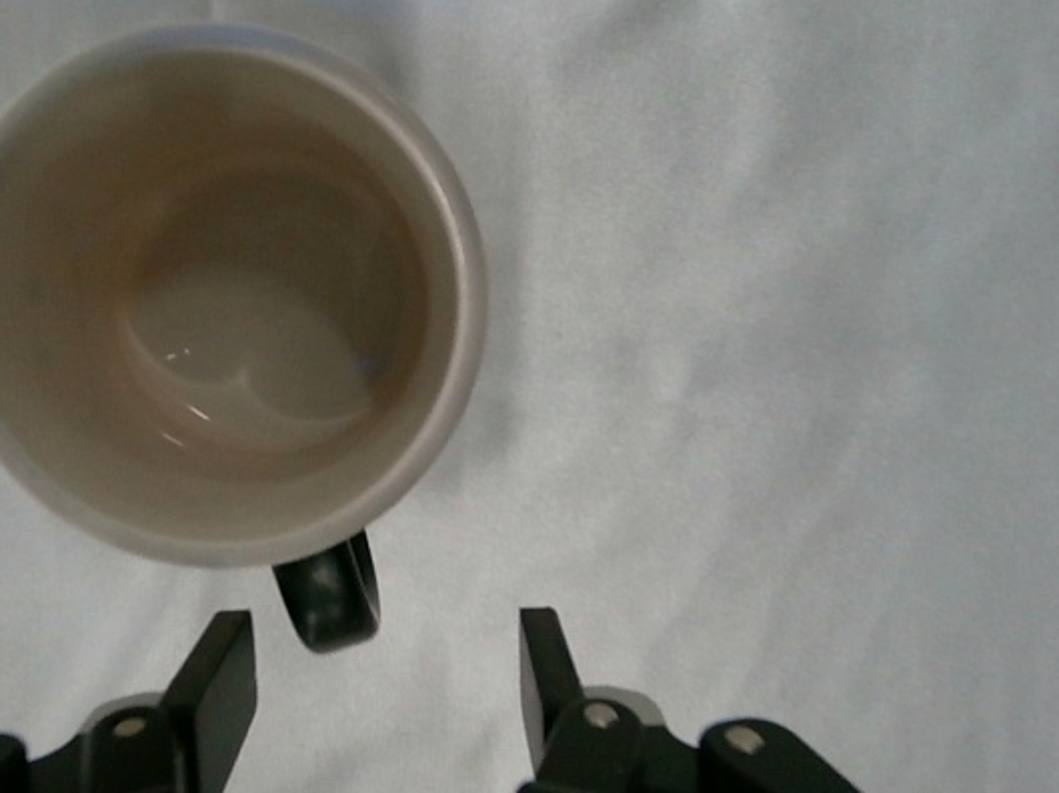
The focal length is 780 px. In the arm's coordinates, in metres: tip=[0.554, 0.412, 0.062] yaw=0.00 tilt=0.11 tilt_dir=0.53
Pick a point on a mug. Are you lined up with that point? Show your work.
Mug: pixel (211, 295)
Where the gripper would land: (376, 550)
Offset right in the picture ~ -0.044 m
Offset up in the picture ~ 0.075 m
Picture right, in the arm's axes = (cos(yaw), sin(yaw)) = (cos(0.00), sin(0.00)) = (1.000, 0.000)
Picture up, in the arm's axes = (-sin(yaw), cos(yaw)) = (0.000, 1.000)
Move = offset right * picture right + offset up * picture up = -0.044 * (1.000, 0.000) + 0.075 * (0.000, 1.000) = (-0.044, 0.075) m
New position = tip + move = (0.554, 0.412) + (-0.044, 0.075) = (0.510, 0.487) m
Length of the move = sqrt((-0.044)**2 + 0.075**2) = 0.087 m
Lined up (within 0.02 m)? 0.087 >= 0.02, so no
